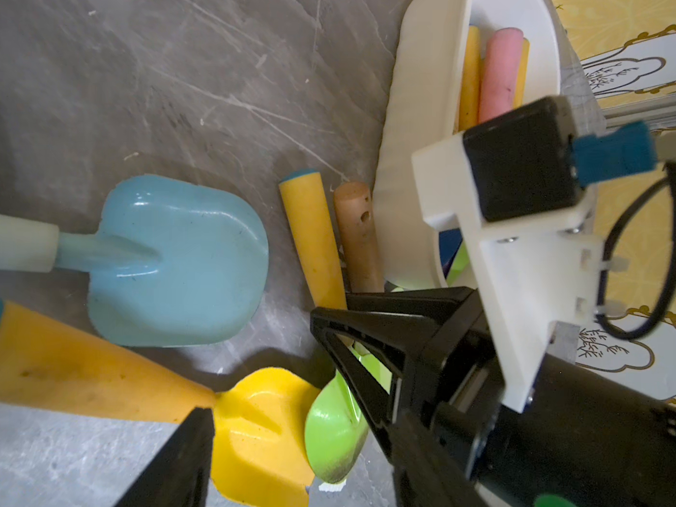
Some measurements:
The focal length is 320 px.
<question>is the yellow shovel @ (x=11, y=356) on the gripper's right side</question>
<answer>No</answer>
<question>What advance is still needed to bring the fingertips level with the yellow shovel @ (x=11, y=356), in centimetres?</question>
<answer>Roughly 1.0 centimetres ahead of the tips.</answer>
